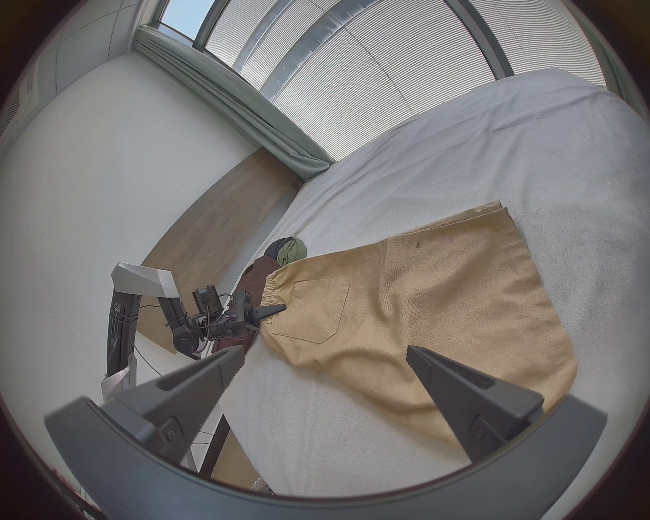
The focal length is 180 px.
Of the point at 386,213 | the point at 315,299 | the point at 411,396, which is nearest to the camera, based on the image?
the point at 411,396

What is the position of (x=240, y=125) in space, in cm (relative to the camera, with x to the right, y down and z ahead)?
(-61.9, -100.2, 102.7)

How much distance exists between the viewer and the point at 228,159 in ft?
3.477

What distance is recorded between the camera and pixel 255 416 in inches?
10.07

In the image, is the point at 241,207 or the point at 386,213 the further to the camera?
the point at 241,207

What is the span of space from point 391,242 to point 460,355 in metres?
0.180

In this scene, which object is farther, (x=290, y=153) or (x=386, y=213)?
(x=290, y=153)

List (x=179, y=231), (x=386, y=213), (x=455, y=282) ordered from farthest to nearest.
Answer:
(x=179, y=231) → (x=386, y=213) → (x=455, y=282)

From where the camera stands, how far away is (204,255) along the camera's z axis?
85.9cm

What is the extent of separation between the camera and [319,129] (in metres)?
1.082

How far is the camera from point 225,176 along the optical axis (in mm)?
1007

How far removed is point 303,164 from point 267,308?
1.180 meters

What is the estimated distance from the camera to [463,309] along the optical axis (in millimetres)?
156

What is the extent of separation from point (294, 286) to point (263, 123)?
1.272 metres

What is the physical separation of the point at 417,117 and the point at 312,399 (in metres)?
1.184

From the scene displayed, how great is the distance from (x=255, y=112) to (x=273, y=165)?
42.5 cm

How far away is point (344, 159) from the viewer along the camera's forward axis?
1065 mm

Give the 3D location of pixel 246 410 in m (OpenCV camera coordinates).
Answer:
(-0.162, 0.314, 0.281)

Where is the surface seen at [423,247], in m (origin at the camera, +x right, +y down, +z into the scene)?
(0.141, -0.018, 0.228)

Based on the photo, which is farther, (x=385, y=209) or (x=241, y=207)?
(x=241, y=207)

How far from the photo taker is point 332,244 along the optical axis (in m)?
0.459

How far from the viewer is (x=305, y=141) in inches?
44.03

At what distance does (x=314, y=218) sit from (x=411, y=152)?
0.420m
